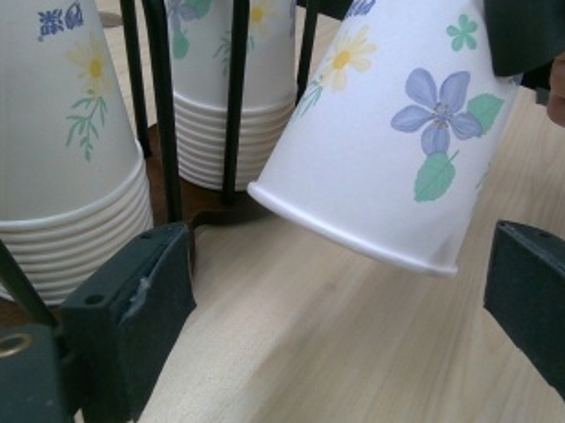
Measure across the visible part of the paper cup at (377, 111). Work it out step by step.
Physical size ≈ 5.5 cm
Opposite edges: (309, 89), (494, 151)
Size in pixels = √((494 − 309)² + (151 − 89)²) = 195 px
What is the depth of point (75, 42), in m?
0.11
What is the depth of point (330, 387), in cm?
16.5
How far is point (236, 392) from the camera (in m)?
0.16
